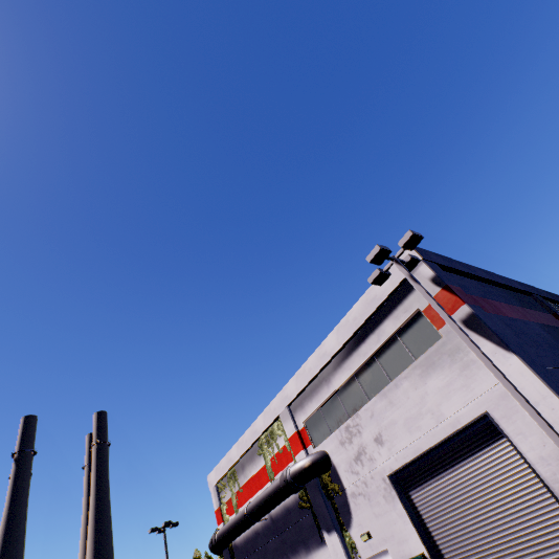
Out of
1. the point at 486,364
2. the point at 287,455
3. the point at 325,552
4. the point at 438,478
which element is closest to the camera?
the point at 486,364

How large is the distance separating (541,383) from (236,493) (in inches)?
781

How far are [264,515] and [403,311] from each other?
45.8 ft

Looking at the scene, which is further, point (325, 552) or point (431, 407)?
point (325, 552)

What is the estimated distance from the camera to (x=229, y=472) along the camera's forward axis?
2311 cm

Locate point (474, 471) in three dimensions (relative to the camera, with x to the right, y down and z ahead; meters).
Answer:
(6.58, 6.54, 11.30)

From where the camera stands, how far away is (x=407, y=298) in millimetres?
14098

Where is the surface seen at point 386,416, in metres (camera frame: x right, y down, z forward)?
(4.48, 5.78, 13.96)

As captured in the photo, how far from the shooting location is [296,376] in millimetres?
18590

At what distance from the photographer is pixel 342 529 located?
14656 millimetres

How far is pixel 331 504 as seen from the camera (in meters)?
15.4

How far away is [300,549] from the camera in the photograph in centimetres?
1662

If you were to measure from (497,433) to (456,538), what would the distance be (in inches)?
158

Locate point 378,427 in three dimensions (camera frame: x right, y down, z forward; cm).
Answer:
(421, 638, 1419)

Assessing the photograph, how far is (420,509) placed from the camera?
12.5 m

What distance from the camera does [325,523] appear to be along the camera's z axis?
15.4 meters

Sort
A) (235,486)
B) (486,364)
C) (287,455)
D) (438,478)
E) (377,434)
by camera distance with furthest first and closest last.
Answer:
(235,486)
(287,455)
(377,434)
(438,478)
(486,364)

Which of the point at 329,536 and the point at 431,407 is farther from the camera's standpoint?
the point at 329,536

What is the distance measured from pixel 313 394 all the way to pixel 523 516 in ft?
31.0

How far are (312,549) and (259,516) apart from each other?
352 centimetres

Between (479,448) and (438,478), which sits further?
(438,478)

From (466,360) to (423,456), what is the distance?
424 centimetres

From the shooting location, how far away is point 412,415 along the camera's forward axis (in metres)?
13.1
